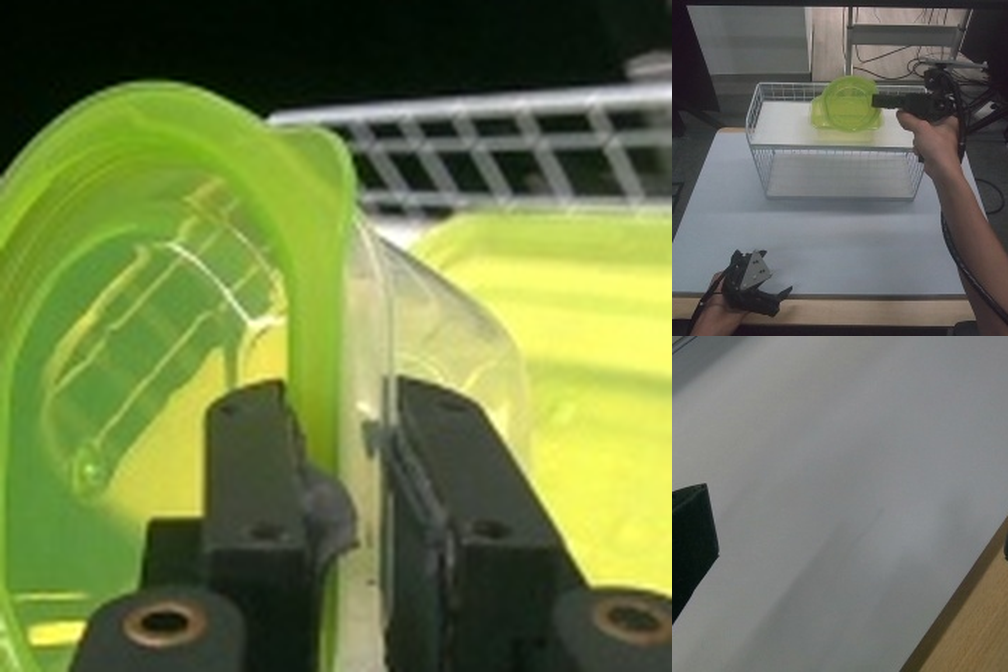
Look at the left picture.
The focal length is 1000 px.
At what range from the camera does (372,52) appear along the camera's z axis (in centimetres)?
142.1

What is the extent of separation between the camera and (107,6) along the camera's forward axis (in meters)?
1.178

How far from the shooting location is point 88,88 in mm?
1174

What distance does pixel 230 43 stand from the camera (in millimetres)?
1281

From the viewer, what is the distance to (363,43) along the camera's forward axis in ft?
4.619
